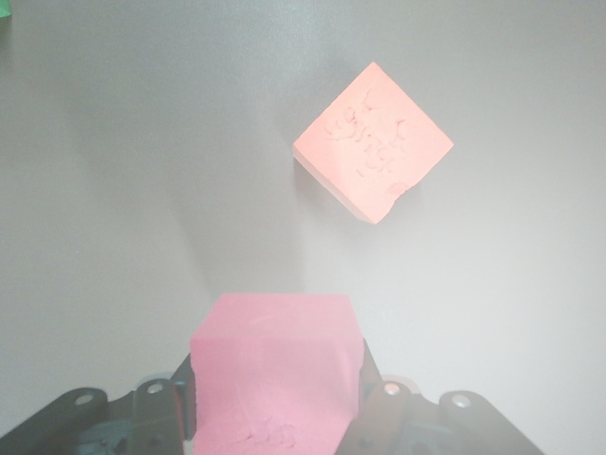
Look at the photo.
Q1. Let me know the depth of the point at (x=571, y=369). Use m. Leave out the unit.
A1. 0.271

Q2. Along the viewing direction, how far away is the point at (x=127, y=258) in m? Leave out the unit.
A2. 0.251

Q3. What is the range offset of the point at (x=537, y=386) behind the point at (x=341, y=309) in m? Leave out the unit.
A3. 0.113

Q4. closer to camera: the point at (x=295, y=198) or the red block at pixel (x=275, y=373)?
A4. red block at pixel (x=275, y=373)

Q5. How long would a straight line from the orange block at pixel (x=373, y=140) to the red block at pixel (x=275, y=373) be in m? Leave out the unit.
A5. 0.127

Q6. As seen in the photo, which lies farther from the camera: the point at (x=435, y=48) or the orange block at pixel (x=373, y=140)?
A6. point at (x=435, y=48)

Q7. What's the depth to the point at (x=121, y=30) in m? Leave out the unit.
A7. 0.236

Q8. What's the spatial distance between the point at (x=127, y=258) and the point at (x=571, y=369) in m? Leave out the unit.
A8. 0.332

